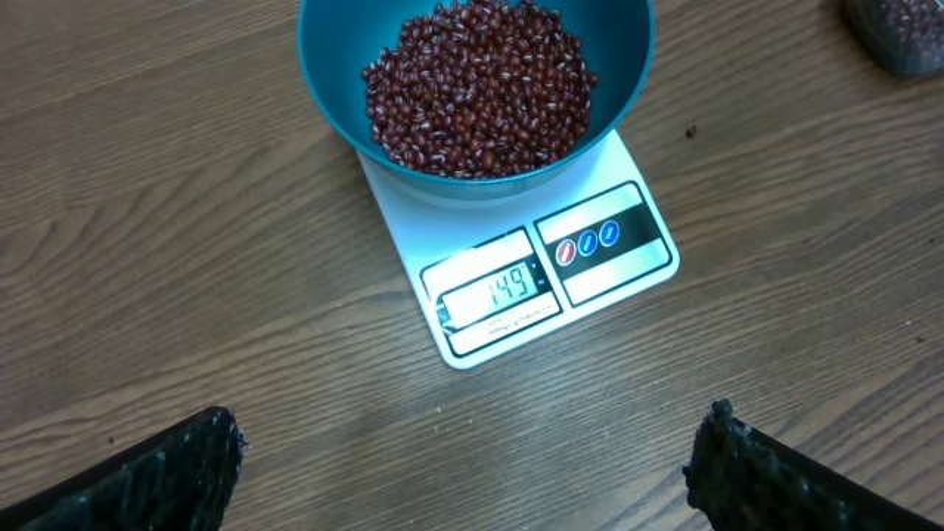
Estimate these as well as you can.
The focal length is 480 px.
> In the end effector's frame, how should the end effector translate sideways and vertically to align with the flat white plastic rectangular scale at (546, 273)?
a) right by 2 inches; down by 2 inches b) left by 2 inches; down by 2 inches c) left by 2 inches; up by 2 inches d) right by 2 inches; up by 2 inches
a) right by 2 inches; down by 2 inches
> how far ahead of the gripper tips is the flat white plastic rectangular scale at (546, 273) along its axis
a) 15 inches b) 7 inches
b) 7 inches
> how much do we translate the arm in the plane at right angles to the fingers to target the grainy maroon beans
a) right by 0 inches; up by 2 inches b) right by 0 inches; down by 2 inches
a) right by 0 inches; up by 2 inches
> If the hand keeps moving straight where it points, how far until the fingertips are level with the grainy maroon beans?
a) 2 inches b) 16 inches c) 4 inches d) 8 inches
d) 8 inches
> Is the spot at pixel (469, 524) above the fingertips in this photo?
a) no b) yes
a) no
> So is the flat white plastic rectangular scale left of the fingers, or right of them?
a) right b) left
a) right
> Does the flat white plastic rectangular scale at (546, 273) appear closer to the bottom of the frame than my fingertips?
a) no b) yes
a) no
